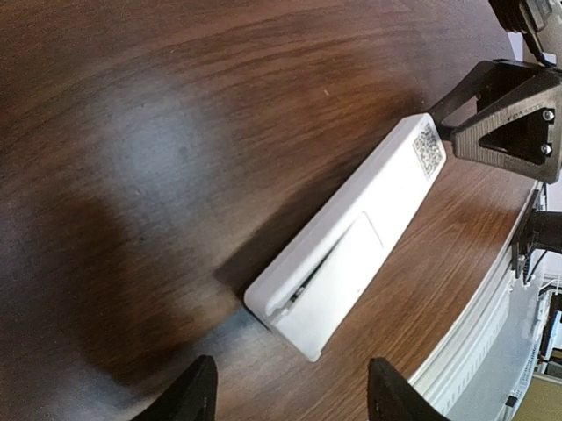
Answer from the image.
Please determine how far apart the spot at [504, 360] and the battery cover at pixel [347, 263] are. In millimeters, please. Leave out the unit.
496
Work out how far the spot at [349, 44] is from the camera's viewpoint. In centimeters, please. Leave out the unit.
14.6
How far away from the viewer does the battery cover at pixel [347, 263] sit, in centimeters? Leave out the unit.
12.0
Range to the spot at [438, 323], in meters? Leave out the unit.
0.216
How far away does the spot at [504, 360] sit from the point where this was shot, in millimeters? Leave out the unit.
382
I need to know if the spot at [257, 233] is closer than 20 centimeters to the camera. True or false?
true
